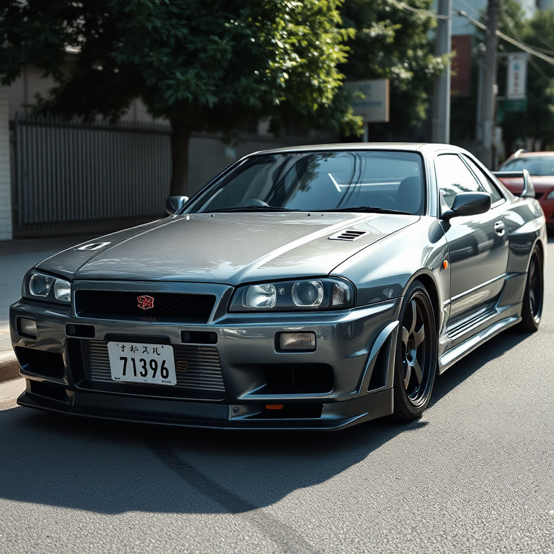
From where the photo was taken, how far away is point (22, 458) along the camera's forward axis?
3969mm

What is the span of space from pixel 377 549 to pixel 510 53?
101ft

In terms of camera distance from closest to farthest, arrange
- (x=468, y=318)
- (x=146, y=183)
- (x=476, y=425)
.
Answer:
(x=476, y=425), (x=468, y=318), (x=146, y=183)

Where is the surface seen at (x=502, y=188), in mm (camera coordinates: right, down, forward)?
(1703, -667, 6624)

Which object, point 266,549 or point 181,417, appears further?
point 181,417

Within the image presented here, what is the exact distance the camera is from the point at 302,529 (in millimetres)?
3137

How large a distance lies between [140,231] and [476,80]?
103ft

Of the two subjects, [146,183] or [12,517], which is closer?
[12,517]

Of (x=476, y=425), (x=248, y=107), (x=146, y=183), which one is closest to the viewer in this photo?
(x=476, y=425)

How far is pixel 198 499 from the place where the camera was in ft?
11.3

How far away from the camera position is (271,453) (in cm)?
400

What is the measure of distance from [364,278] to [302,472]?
92cm

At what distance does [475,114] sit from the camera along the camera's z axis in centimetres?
3281

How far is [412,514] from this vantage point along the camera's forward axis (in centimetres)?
328

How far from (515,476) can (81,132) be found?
14.1 meters

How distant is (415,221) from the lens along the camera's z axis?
189 inches

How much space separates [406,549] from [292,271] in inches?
54.4

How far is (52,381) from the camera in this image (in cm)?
421

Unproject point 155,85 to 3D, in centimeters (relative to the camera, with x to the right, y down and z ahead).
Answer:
(-181, -284, 1302)

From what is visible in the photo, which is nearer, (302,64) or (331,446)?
(331,446)

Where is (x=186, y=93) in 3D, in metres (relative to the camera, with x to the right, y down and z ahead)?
(-1.19, -2.43, 11.62)

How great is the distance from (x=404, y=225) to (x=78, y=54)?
36.6 ft

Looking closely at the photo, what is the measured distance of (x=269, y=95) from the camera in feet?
41.1
